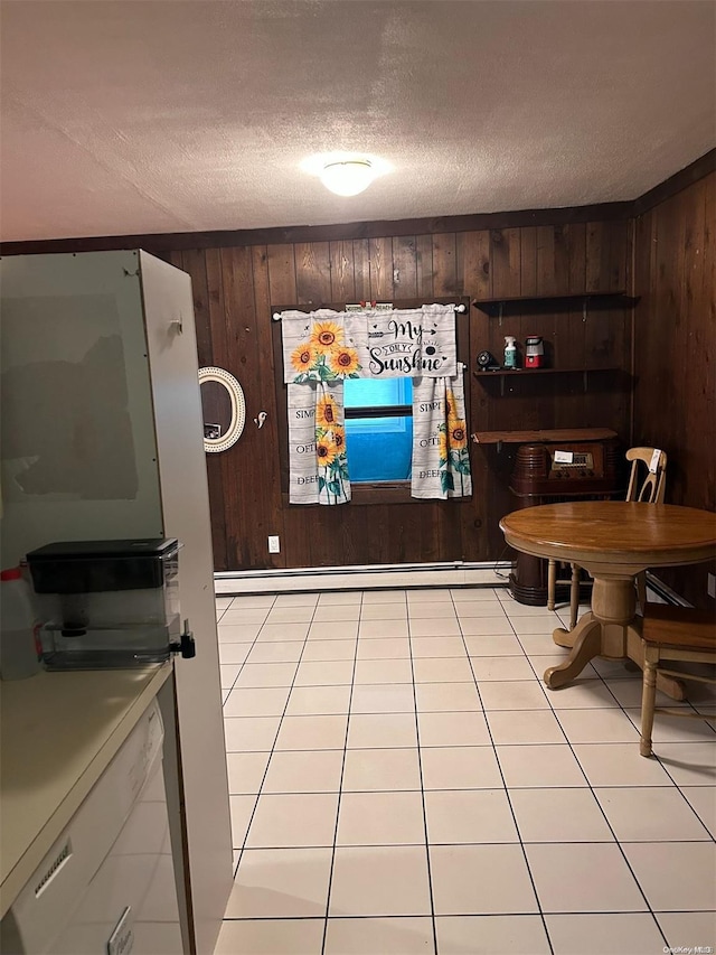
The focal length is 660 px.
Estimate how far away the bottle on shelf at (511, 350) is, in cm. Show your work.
Endpoints: (510, 335), (510, 369)
Physical size: about 21.9 cm
Apparent size = 369 - 335 = 34 px
Distance from the camera = focal length * physical size / apparent size = 660 * 21.9 / 34 = 425.1 cm
